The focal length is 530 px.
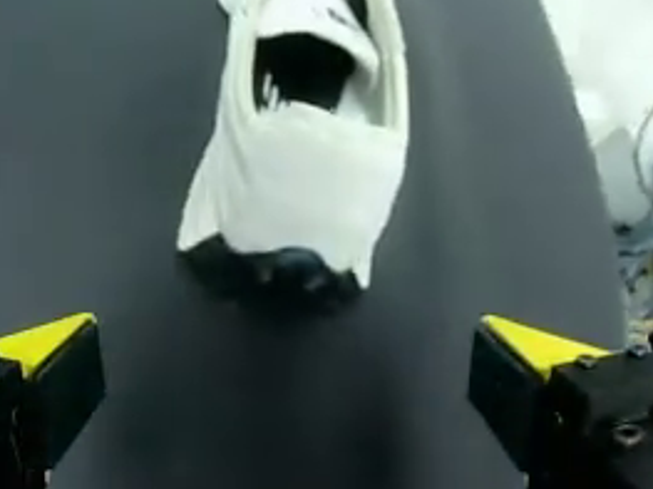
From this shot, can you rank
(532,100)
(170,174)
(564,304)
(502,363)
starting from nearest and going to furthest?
(502,363) → (170,174) → (564,304) → (532,100)

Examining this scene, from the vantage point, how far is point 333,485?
0.224m

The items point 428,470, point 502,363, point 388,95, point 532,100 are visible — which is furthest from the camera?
point 532,100

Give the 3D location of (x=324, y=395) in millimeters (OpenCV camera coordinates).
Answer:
(0, 71, 237)

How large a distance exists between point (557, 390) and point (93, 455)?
0.194m

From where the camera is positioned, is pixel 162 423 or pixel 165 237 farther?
pixel 165 237

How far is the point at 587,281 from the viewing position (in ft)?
0.959

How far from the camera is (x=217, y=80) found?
0.924 feet

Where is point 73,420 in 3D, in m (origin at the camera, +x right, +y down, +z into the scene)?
(-0.054, 0.042, 0.102)

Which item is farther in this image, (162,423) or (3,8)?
(3,8)

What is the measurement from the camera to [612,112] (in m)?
1.453

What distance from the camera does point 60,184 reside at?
0.239 metres

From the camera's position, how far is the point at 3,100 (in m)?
0.245

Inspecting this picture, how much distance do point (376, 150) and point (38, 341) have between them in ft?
0.364

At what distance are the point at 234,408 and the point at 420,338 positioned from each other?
0.096m

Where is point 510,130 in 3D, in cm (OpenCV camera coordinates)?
(11.9, -6.9, 31.8)

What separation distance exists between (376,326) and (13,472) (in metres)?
0.199

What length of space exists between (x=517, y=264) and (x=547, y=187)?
0.061 metres

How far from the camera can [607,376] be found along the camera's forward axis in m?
0.084

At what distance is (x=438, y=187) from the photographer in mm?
290

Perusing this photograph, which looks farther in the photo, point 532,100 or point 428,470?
point 532,100

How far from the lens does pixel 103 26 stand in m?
0.276

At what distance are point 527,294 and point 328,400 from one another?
0.125m
